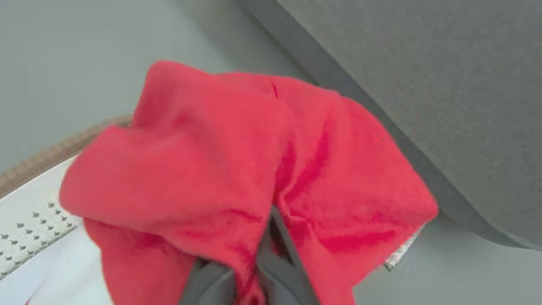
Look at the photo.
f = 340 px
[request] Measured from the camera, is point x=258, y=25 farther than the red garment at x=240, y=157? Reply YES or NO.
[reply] YES
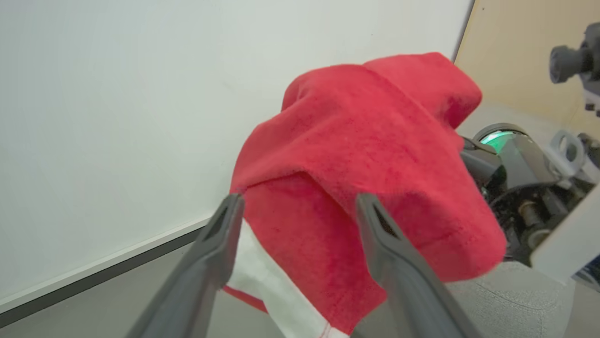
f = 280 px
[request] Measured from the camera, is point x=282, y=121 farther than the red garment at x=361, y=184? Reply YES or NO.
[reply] YES
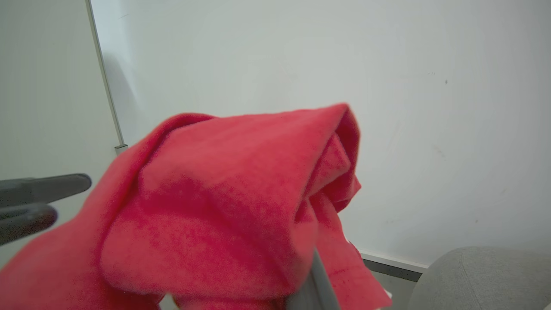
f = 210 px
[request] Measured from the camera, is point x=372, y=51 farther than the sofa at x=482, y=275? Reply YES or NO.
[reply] YES
